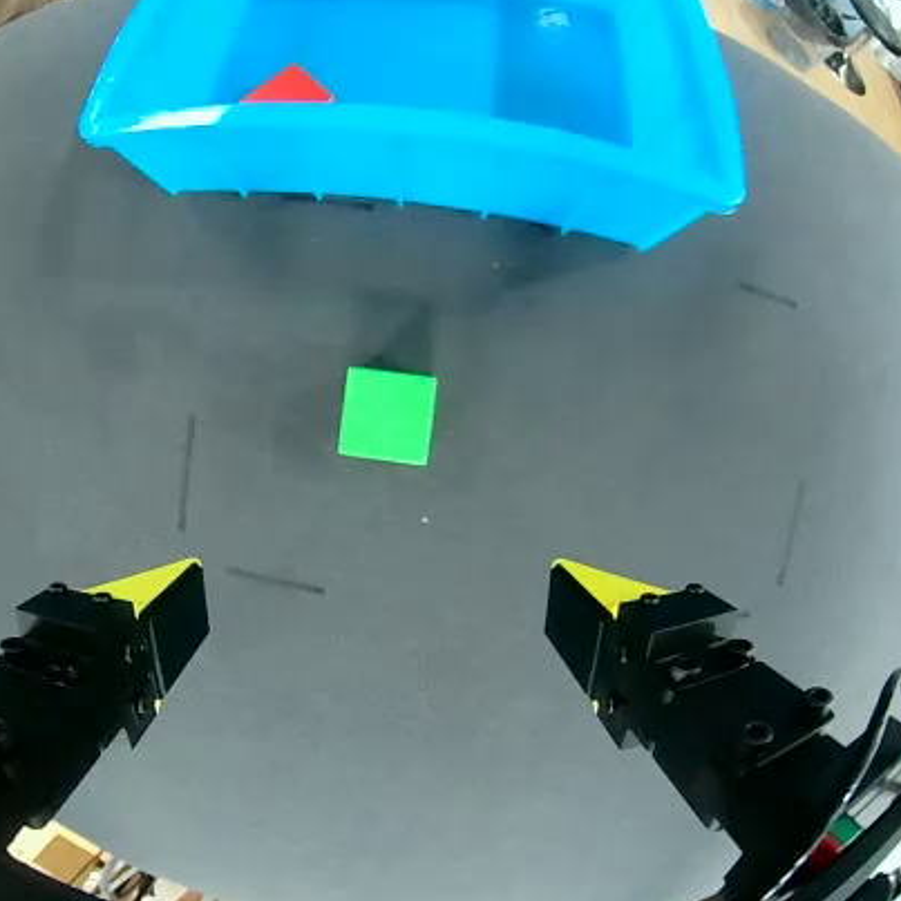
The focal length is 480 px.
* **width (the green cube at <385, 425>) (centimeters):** 2.9
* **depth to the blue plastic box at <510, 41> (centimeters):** 17.8
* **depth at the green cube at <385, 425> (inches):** 6.1
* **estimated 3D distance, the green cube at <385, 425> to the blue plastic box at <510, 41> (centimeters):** 19.8
